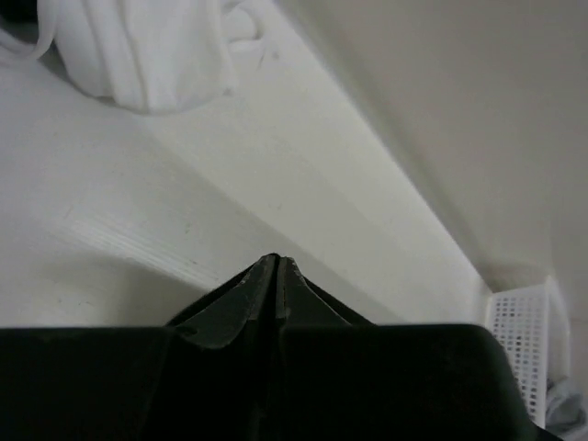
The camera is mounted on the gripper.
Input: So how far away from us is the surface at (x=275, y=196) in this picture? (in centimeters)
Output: 32 cm
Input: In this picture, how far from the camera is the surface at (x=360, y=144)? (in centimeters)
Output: 42 cm
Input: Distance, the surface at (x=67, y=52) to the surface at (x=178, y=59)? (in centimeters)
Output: 6 cm
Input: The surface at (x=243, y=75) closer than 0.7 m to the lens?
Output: yes
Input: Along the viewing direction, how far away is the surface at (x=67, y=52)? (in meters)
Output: 0.19 m
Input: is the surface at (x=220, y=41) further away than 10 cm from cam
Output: yes
